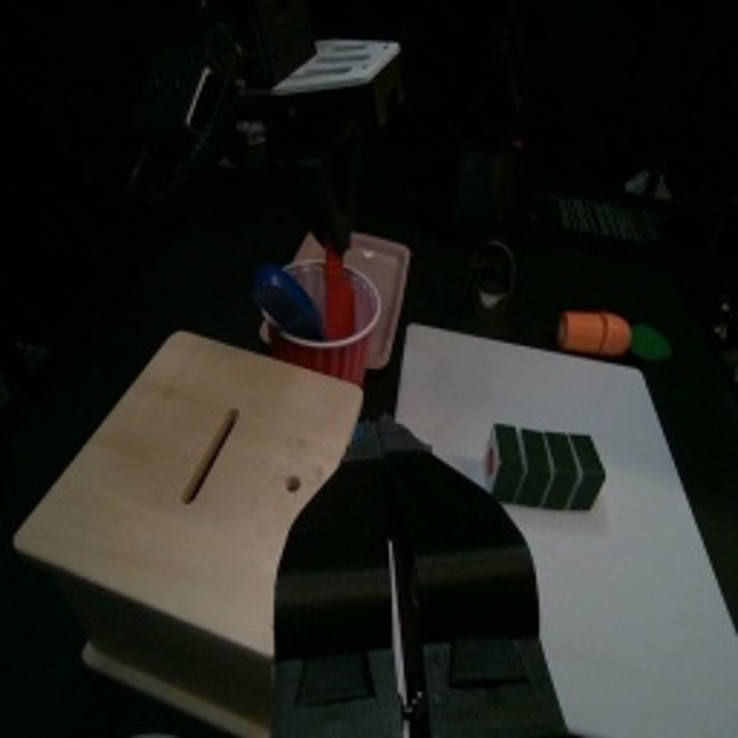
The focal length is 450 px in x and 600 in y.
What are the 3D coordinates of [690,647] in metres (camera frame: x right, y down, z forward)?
(0.235, 0.148, 0.322)

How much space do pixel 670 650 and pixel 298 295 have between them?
33.5 cm

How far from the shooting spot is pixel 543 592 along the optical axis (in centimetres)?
7.1

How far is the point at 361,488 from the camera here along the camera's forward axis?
101mm

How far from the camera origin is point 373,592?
0.072 m

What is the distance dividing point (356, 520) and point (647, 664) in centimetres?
33.0

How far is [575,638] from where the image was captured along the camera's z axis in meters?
0.324

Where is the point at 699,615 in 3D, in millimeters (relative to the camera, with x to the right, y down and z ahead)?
(252, 137, 336)

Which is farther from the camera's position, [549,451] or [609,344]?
[609,344]

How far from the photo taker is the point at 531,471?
369mm

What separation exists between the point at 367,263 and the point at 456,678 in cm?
54.1

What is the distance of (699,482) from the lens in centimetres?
41.9

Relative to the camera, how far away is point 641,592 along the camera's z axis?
34.6cm

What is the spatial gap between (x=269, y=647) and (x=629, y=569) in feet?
1.236

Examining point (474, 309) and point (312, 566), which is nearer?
point (312, 566)

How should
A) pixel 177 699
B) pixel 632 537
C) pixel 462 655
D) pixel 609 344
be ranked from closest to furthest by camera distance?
1. pixel 462 655
2. pixel 177 699
3. pixel 632 537
4. pixel 609 344

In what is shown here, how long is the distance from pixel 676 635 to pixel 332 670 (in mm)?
364

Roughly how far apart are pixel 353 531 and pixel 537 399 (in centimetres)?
42.5

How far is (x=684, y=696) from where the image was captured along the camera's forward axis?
303mm

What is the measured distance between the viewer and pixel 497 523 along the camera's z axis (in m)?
0.084

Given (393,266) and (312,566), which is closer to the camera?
(312,566)

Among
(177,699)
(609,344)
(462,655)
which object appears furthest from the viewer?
(609,344)

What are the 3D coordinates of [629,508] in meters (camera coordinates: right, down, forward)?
(0.232, 0.088, 0.393)
